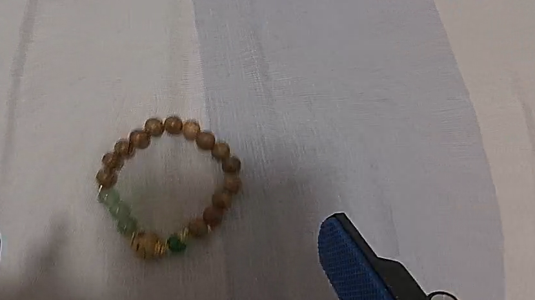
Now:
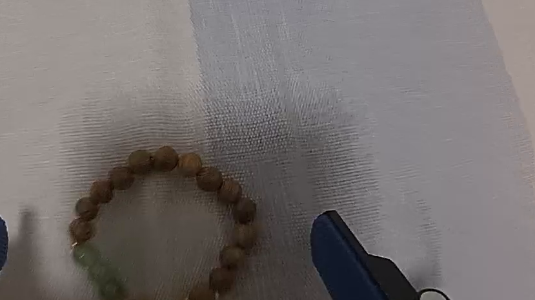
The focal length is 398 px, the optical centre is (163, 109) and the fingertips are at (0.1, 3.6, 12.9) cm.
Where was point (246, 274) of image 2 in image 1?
[233, 214]
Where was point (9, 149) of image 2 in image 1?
[50, 118]
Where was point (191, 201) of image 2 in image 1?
[191, 156]
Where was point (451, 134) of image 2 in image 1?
[408, 119]
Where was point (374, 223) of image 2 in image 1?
[338, 185]
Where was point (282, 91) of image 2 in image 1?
[264, 77]
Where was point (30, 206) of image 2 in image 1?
[64, 161]
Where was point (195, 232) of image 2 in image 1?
[194, 180]
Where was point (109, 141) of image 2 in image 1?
[129, 111]
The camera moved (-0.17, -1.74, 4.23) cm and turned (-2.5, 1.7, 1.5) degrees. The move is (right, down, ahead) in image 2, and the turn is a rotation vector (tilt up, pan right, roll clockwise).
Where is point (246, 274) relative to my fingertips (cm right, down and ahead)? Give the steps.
In image 1: (233, 214)
Lens distortion: too large to triangulate
Depth ≈ 12.0 cm
Right of the camera ≈ 2.7 cm
Down from the camera ≈ 5.4 cm
Offset = (right, down, depth) − fingertips = (2.7, 5.4, 12.0) − (0.1, 3.6, 12.9) = (2.6, 1.8, -0.9) cm
If I closed now, would that point be between the fingertips? maybe
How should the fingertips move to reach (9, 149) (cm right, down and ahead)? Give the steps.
In image 1: (50, 118)
Lens distortion: small
Without the rotation = (50, 118) rotated by (2.5, -1.7, -1.5) degrees = (37, 104)
Disparity in y = 104 − 149 = -45 px
Pixels from centre = 104 − 109 = -5 px
Depth = (focal length × move down − pixels from centre × move ahead) / disparity = (398 × (-1.74) − (-5) × 4.23) / (-45) = (-692.52 − (-21.15)) / (-45) = -671.37 / (-45) = 14.9 cm
Right of the camera ≈ -6.1 cm
Down from the camera ≈ 1.6 cm
Offset = (right, down, depth) − fingertips = (-6.1, 1.6, 14.9) − (0.1, 3.6, 12.9) = (-6.2, -2.0, 2.0) cm
If I closed now, would that point be between the fingertips? no
